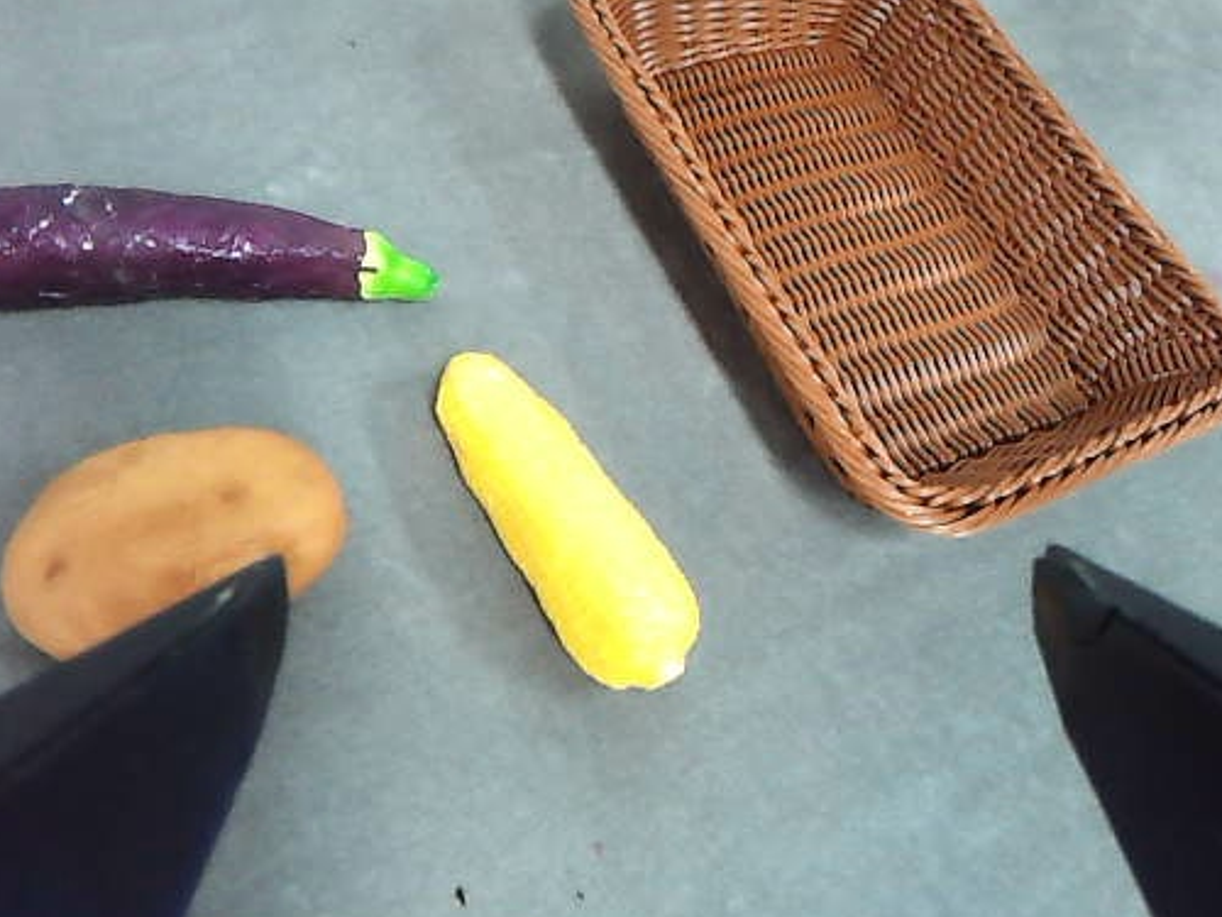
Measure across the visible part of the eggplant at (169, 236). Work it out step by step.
Real size ≈ 3.6 cm
Opposite edges: (169, 193), (171, 296)
Apparent size = √((171 − 169)² + (296 − 193)²) = 103 px
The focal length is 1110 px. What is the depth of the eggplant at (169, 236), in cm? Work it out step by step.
Distance from the camera = focal length × real size / apparent size = 1110 × 3.6 / 103 = 38.8 cm
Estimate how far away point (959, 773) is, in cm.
38.7
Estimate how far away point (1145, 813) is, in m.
0.11
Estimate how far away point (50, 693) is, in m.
0.10
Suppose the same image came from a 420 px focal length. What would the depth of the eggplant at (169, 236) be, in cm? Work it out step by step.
Distance from the camera = focal length × real size / apparent size = 420 × 3.6 / 103 = 14.7 cm
